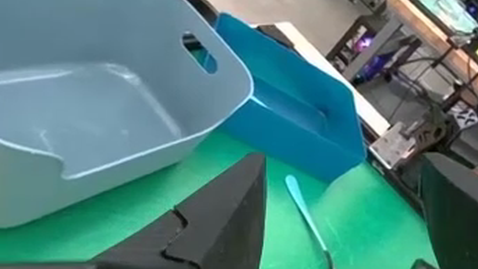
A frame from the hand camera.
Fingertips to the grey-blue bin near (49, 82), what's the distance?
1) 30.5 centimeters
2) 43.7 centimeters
2
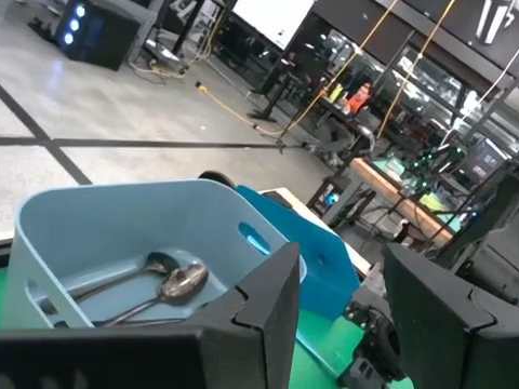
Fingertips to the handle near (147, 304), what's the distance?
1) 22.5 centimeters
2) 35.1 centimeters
2
